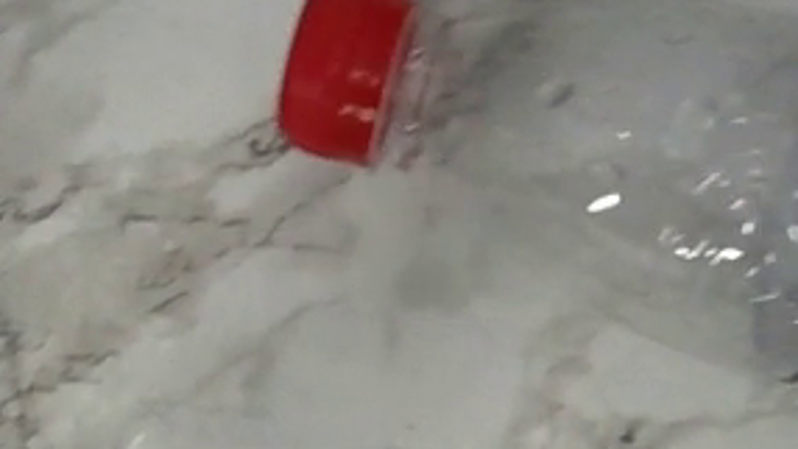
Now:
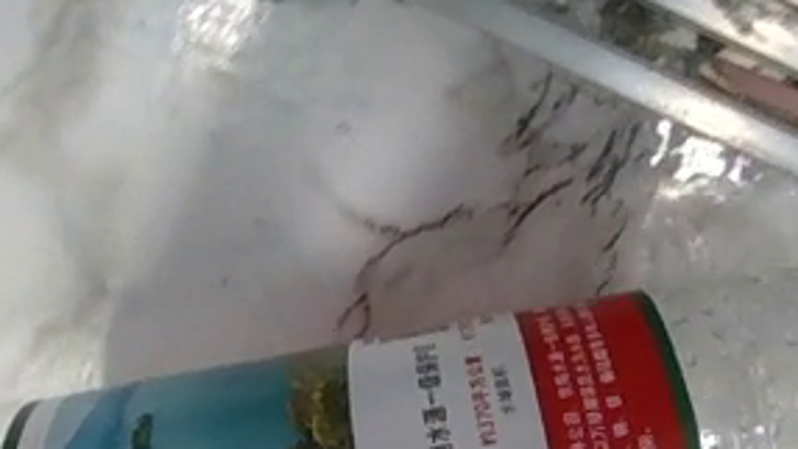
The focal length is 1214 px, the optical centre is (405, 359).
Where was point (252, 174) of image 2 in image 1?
out of view
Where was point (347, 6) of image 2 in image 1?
out of view
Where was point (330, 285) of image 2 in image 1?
out of view
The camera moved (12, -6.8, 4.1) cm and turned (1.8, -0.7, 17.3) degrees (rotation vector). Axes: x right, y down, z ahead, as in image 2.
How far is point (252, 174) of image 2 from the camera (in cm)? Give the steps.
Same point in image 1: out of view, so can't triangulate
Depth by eye: about 19.7 cm
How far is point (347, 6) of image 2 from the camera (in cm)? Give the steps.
Same point in image 1: out of view, so can't triangulate
Depth by eye: about 19.0 cm
